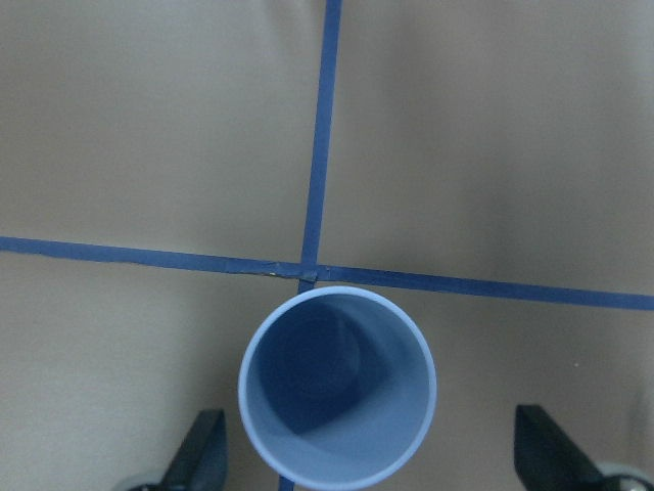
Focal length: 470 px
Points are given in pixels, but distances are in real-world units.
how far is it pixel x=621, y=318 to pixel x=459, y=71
~193 mm.

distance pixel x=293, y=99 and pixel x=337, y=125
~32 mm.

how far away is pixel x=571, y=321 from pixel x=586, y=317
~10 mm.

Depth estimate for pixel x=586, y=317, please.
~305 mm.

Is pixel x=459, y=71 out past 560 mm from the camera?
Nope.

